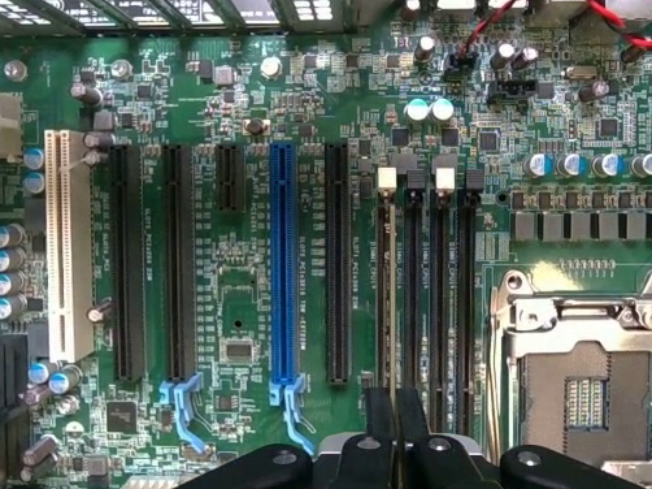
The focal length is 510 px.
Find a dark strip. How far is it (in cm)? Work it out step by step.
Position in the image: (126, 167)
Edges: (124, 146), (129, 380)
Span in the image = √((129 - 124)² + (380 - 146)²) = 234 px
Actual span ≈ 9.0 cm
Depth = focal length × actual span / span in the image = 510 × 9.0 / 234 = 19.6 cm
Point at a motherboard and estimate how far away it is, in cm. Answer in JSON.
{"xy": [275, 225], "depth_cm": 19.4}
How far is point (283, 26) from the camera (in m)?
0.190
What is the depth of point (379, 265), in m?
0.198
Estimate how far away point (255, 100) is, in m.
0.198
